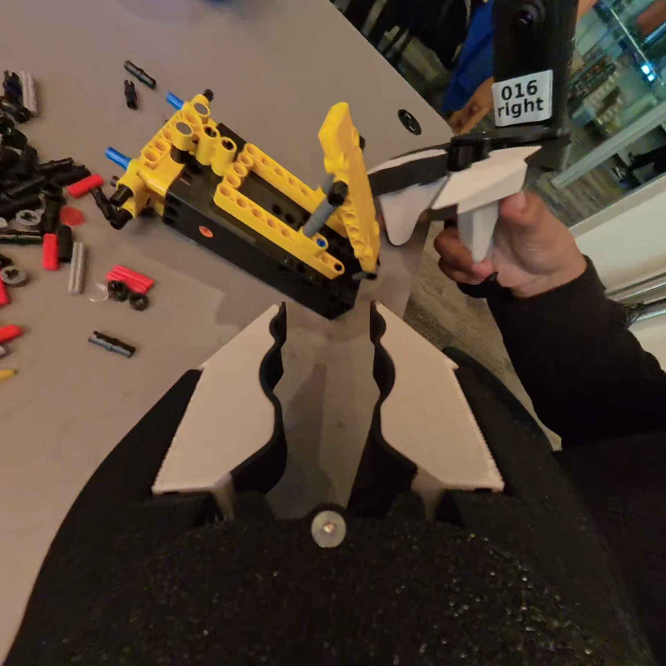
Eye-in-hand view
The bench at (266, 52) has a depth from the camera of 25 cm.
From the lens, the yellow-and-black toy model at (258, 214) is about 15 cm away.
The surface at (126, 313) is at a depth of 13 cm.
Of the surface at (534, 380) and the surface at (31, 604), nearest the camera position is the surface at (31, 604).
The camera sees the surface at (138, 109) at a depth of 17 cm.
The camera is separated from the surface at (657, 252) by 223 cm.
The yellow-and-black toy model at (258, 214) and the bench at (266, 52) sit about 20 cm from each other.
